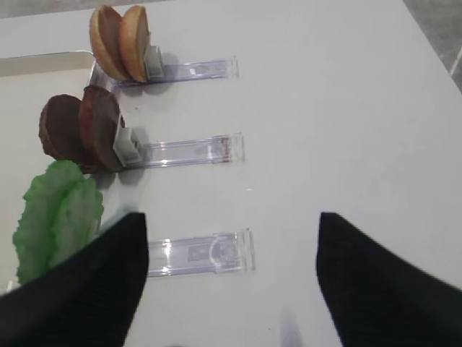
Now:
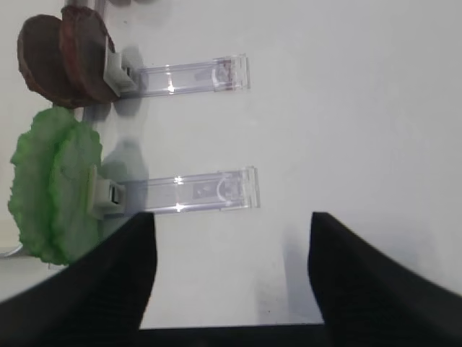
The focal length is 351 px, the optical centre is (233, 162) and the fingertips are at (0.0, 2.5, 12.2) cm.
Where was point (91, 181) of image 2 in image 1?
[90, 234]
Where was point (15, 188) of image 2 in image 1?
[23, 221]
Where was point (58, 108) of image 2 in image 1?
[71, 162]
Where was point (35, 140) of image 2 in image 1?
[47, 183]
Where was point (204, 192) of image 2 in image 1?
[200, 255]
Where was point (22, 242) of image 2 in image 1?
[19, 276]
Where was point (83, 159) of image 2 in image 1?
[86, 212]
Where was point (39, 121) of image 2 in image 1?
[53, 168]
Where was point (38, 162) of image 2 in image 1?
[47, 203]
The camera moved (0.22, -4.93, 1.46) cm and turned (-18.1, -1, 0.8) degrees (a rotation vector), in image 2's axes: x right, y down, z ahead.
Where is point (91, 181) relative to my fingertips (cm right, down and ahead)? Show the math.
Match in image 1: (90, 234)
Lens distortion: small
With the camera's turn undone = (90, 234) rotated by (18.1, 1, -0.8) degrees = (99, 124)
Disparity in y = 124 - 181 = -57 px
Pixels from centre = 124 - 162 = -38 px
Depth = (focal length × move down - pixels from centre × move ahead) / disparity = (351 × (-4.93) - (-38) × 1.46) / (-57) = (-1730.43 - (-55.48)) / (-57) = -1674.95 / (-57) = 29.4 cm
Right of the camera ≈ -11.7 cm
Down from the camera ≈ 1.6 cm
From the fingertips = (right, down, depth) - fingertips = (-11.7, 1.6, 29.4) - (0.0, 2.5, 12.2) = (-11.7, -0.9, 17.2) cm
Between the fingers? no
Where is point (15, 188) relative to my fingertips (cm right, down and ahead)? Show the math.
Match in image 1: (23, 221)
Lens distortion: small
With the camera's turn undone = (23, 221) rotated by (18.1, 1, -0.8) degrees = (32, 112)
Disparity in y = 112 - 188 = -76 px
Pixels from centre = 112 - 162 = -50 px
Depth = (focal length × move down - pixels from centre × move ahead) / disparity = (351 × (-4.93) - (-50) × 1.46) / (-76) = (-1730.43 - (-73)) / (-76) = -1657.43 / (-76) = 21.8 cm
Right of the camera ≈ -13.3 cm
Down from the camera ≈ 1.6 cm
From the fingertips = (right, down, depth) - fingertips = (-13.3, 1.6, 21.8) - (0.0, 2.5, 12.2) = (-13.3, -0.9, 9.6) cm
Between the fingers? no
